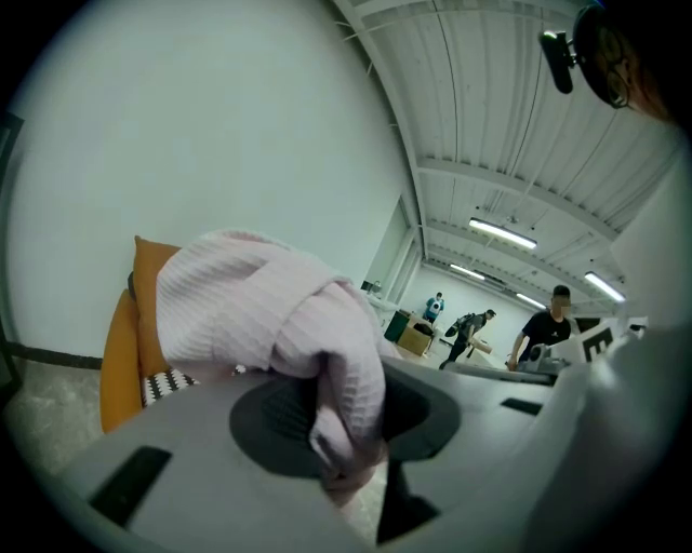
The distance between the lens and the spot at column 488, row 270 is 3.64m.
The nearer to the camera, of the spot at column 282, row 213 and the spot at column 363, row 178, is the spot at column 282, row 213.
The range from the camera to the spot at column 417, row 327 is 2.99m.
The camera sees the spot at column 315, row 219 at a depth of 1.18m.
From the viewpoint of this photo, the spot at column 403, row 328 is 2.88m away.
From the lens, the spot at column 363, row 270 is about 2.08m away.
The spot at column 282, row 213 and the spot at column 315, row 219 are 0.28m apart.
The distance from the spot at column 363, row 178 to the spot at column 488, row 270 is 4.39m.
